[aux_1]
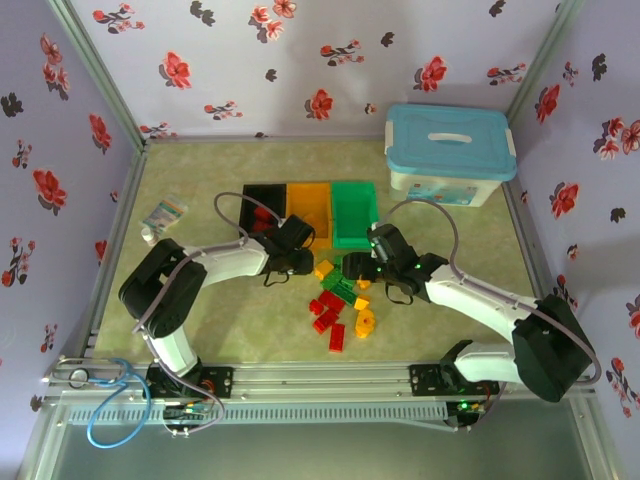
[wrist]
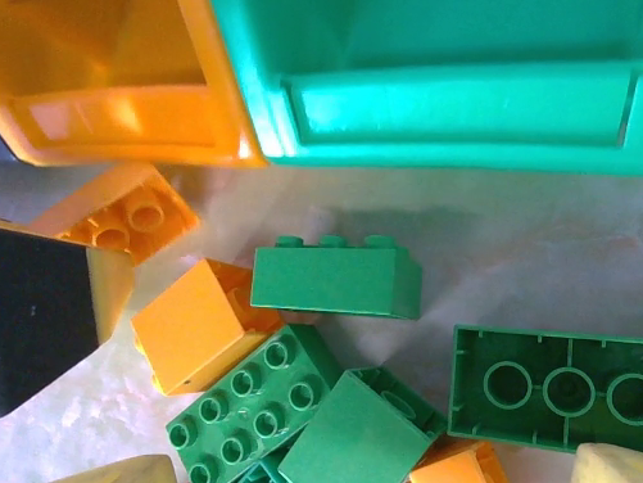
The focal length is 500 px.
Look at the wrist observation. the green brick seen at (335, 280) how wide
2.5cm.
